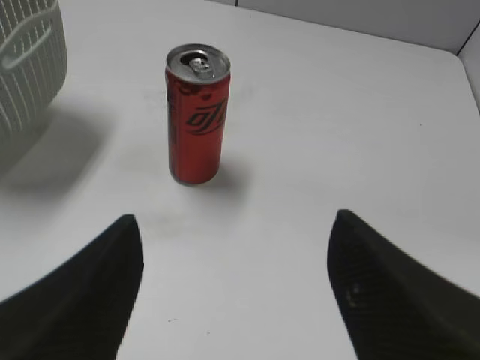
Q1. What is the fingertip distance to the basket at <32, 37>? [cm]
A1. approx 29cm

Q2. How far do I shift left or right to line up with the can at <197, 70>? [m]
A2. Estimate: 0.03m left.

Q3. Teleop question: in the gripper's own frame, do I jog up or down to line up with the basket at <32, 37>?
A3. Move up.

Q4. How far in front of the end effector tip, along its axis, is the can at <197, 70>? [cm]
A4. Still 20cm.

